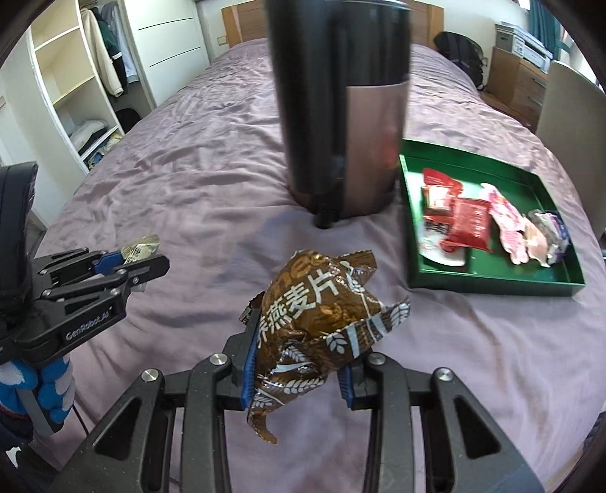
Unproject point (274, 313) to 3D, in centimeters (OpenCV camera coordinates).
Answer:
(-0.9, 2.4, 9.3)

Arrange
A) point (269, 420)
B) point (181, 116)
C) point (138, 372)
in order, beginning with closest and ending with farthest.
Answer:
point (269, 420)
point (138, 372)
point (181, 116)

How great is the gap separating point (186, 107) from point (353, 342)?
799 millimetres

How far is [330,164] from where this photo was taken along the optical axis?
0.149 m

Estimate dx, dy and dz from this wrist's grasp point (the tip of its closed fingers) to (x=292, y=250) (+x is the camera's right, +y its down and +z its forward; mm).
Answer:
(-4, -40, 104)

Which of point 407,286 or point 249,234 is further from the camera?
point 249,234

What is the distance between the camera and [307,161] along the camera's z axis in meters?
0.143

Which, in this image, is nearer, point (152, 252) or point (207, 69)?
point (152, 252)

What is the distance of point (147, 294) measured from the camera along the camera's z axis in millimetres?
226

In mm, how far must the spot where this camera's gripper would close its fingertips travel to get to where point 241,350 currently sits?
49

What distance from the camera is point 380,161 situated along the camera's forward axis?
0.682ft

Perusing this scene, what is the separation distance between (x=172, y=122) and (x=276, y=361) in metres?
0.706

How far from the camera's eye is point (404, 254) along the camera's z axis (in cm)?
21.6

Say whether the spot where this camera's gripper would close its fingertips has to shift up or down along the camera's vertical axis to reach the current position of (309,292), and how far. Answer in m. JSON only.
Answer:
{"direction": "up", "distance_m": 0.022}

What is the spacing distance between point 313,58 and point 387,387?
0.146 meters

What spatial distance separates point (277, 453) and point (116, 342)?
20.3 cm

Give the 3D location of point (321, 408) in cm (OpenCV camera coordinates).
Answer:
(2.0, 11.9, 15.1)

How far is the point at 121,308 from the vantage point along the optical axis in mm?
106

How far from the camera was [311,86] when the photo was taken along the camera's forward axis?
10.1 centimetres

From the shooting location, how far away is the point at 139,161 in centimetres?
39.9

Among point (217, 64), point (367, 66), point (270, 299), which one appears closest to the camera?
point (270, 299)

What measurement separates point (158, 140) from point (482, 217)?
66.4 centimetres

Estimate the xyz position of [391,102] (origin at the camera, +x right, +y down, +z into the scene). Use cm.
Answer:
(8.0, -12.7, 15.4)

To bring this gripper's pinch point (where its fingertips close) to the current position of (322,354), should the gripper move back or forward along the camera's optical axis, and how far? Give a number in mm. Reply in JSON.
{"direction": "back", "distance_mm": 51}

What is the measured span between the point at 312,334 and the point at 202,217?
24.4 cm

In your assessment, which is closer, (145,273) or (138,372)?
(145,273)

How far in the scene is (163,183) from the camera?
1.097 ft
